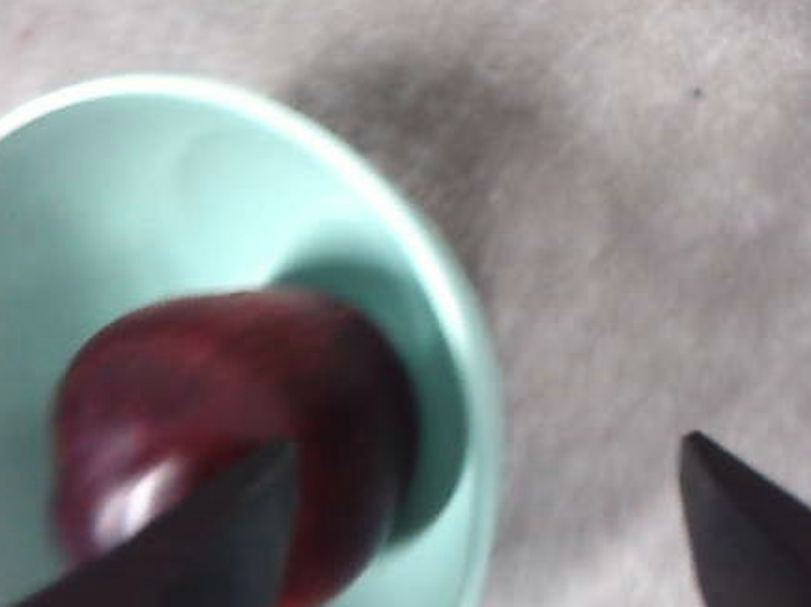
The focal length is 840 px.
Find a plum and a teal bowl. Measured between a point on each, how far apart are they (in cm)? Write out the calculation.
Plum: pixel (180, 385), depth ≈ 13.5 cm
Teal bowl: pixel (122, 193), depth ≈ 15.7 cm
Difference in the image plane ≈ 3.7 cm
Depth difference = 15.7 − 13.5 = 2.2 cm
Total distance = √(difference in the image plane² + depth difference²) = √(3.7² + 2.2²) = 4.3 cm
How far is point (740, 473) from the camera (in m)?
0.106
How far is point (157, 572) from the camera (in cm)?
8.5
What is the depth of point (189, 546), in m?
0.090
